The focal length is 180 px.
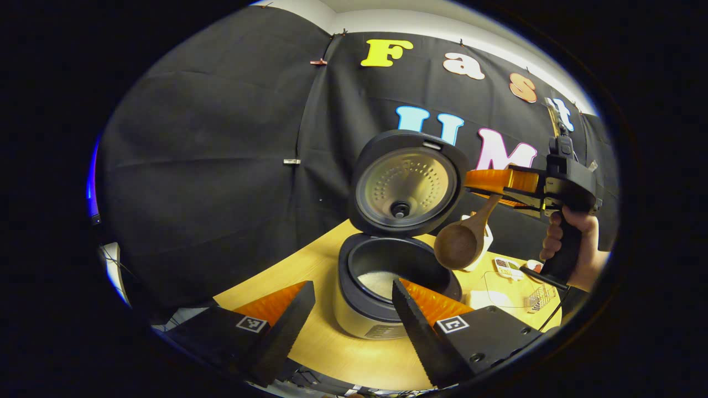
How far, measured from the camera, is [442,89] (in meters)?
0.621

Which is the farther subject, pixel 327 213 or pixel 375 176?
pixel 327 213

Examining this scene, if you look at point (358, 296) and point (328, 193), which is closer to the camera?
point (358, 296)

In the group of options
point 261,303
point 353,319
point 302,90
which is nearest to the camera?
point 261,303

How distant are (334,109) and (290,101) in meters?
0.244

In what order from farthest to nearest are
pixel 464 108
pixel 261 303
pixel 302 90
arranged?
pixel 302 90 > pixel 464 108 > pixel 261 303

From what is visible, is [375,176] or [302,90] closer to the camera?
[375,176]

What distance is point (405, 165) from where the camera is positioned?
290 millimetres

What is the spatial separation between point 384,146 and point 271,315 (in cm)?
26.5

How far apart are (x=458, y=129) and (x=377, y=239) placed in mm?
708

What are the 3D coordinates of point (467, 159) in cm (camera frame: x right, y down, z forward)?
(19.6, -8.3, 25.4)

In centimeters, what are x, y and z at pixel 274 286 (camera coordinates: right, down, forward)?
(-18.9, 22.8, 34.2)

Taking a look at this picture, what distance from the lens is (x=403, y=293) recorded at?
0.365 ft

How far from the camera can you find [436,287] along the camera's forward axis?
279 millimetres

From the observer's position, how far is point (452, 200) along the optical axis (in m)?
0.329

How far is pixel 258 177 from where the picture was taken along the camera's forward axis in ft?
2.317

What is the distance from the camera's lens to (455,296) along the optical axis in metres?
0.218

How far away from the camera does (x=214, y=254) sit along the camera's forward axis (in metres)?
0.544

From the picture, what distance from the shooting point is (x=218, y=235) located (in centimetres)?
56.1

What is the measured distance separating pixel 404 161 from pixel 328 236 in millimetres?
439

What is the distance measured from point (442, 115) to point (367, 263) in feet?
2.586

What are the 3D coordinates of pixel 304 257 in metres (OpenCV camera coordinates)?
(-0.146, 0.185, 0.480)

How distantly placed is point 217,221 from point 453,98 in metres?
1.226
